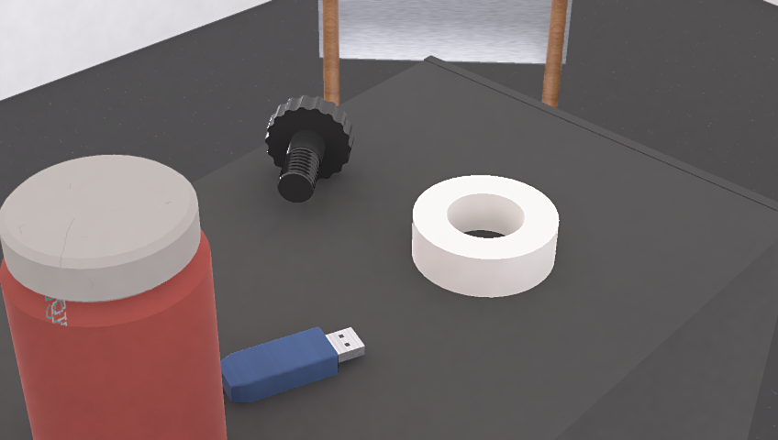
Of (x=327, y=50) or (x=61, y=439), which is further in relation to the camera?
(x=327, y=50)

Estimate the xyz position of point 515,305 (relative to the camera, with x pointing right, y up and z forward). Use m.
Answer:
(0.050, -0.034, 0.497)

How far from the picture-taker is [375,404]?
17.73 inches

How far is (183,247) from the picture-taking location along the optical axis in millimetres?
348

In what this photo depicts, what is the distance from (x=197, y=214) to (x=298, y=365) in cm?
11.2

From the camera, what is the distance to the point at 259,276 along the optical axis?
1.675ft

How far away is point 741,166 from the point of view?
3.052m

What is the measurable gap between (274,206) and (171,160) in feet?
8.328

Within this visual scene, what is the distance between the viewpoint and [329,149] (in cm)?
55.7

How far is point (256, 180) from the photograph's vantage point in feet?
1.864

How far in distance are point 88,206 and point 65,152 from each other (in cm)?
280.7

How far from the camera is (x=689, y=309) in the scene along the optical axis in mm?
497

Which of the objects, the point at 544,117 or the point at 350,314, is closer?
the point at 350,314

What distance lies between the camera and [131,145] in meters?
3.096

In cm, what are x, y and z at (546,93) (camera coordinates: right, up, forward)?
(27.1, 21.7, 217.3)

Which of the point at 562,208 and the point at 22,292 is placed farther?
the point at 562,208

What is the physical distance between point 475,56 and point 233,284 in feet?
5.518
